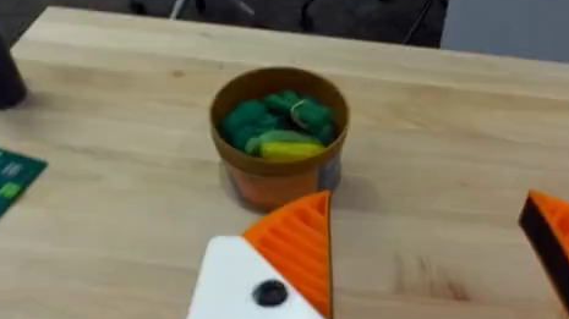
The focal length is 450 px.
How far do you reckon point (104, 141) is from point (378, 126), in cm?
33.5
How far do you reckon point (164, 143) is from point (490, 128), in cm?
40.3
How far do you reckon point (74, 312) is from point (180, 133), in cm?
22.8
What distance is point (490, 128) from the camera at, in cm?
54.4
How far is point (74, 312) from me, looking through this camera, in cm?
44.5
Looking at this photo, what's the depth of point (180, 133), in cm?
55.9
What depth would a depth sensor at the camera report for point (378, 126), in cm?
55.1
